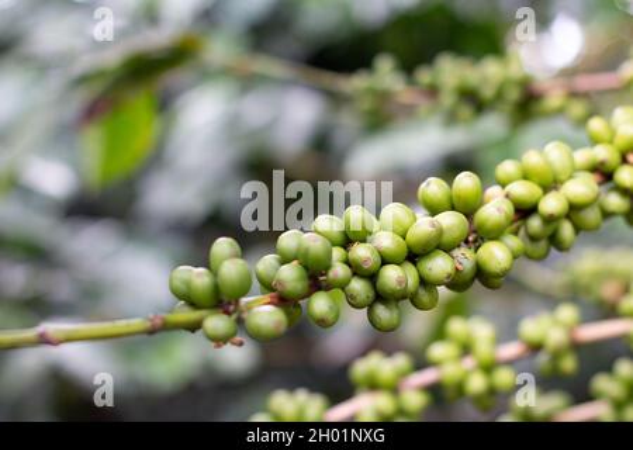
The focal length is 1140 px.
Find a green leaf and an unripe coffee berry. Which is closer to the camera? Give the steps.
Green leaf: pixel (120, 139), depth ~ 64.6 cm
Unripe coffee berry: pixel (266, 322), depth ~ 35.2 cm
Compare the depths: 35.2 < 64.6
Answer: unripe coffee berry
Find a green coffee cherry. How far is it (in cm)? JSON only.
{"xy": [463, 269], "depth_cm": 36.5}
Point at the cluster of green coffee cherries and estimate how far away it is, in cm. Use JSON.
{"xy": [473, 370], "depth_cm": 46.0}
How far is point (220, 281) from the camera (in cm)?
35.9
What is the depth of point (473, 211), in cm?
37.6
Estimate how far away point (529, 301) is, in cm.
88.1
